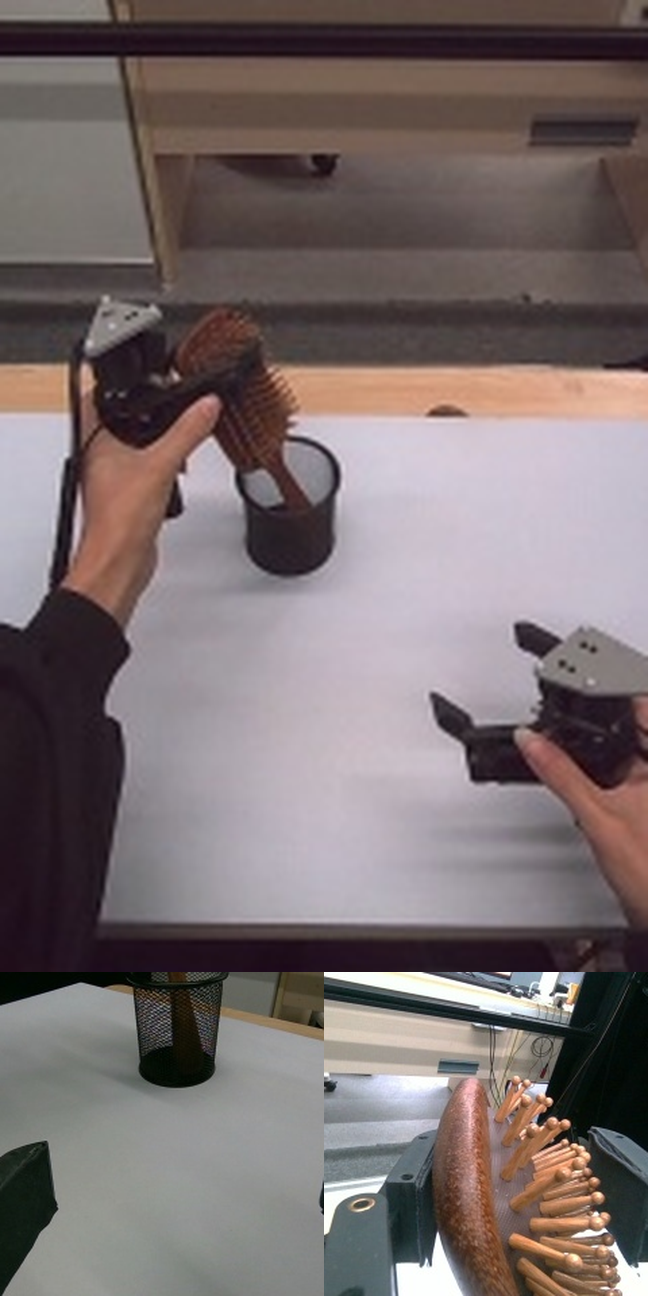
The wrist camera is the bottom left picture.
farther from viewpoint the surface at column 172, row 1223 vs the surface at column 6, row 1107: the surface at column 6, row 1107
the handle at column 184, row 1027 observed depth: 10.2 inches
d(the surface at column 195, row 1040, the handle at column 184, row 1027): 0.7 inches
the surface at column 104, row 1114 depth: 10.4 inches
